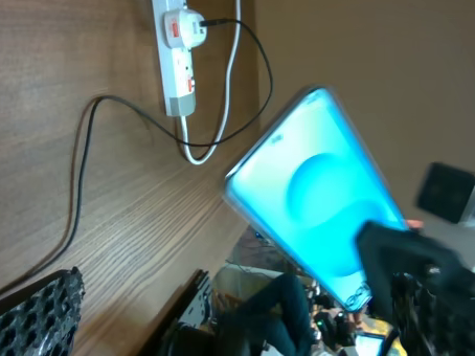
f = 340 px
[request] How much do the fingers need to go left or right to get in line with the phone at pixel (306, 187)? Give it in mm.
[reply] Right 34mm.
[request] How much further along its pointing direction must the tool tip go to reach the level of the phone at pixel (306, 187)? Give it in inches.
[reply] Roughly 3.4in.
